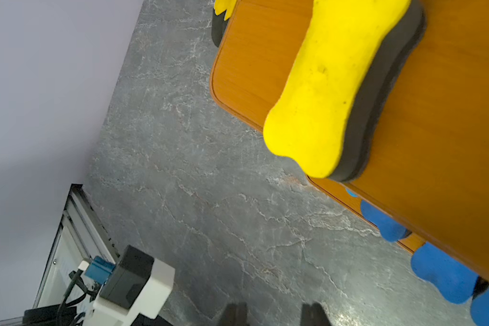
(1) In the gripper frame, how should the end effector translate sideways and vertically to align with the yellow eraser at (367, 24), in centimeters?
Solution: Right: 3.2cm and up: 7.3cm
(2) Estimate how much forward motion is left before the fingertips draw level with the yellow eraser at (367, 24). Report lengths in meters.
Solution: 0.052m
